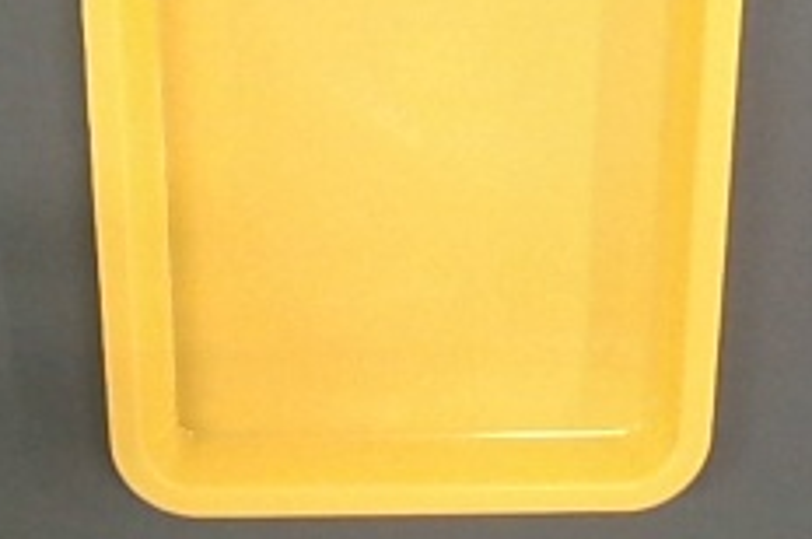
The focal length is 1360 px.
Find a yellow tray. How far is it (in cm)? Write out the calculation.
Pixel: (411, 127)
Endpoints: (89, 126), (733, 126)
Apparent size = 733 − 89 = 644 px
Real size ≈ 26.6 cm
Distance = focal length × real size ÷ apparent size = 1360 × 26.6 ÷ 644 = 56.2 cm
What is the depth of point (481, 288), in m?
0.611
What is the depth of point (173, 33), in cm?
57.1
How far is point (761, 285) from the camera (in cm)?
61.8
